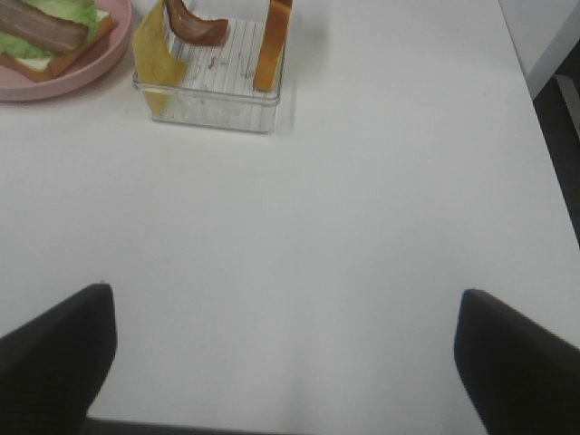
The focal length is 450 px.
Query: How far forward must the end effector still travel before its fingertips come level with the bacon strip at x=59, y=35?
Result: 37.8 cm
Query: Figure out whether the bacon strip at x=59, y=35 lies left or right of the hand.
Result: Left
